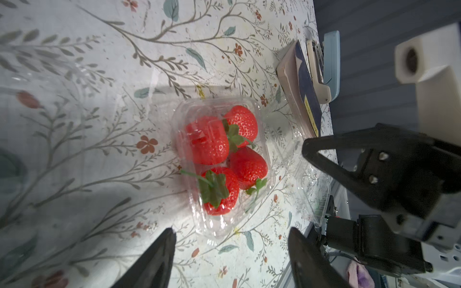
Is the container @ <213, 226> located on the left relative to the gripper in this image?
Yes
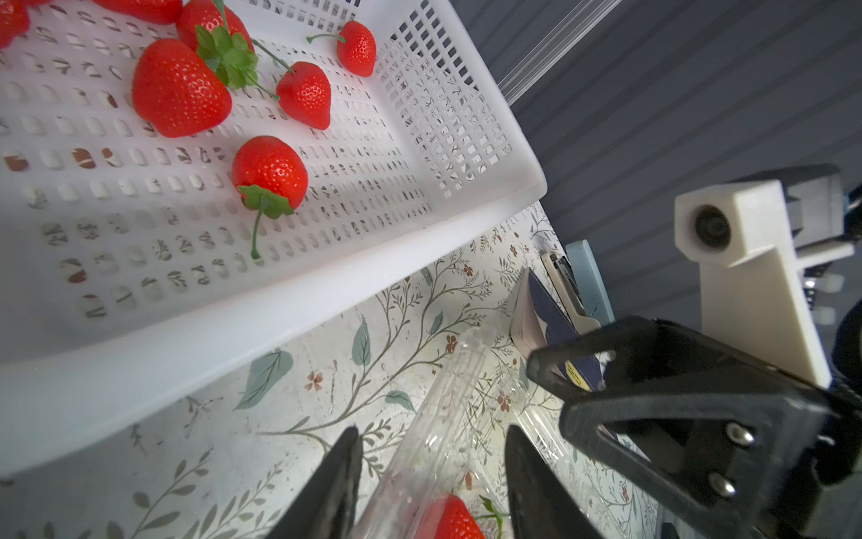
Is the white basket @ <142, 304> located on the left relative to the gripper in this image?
Yes
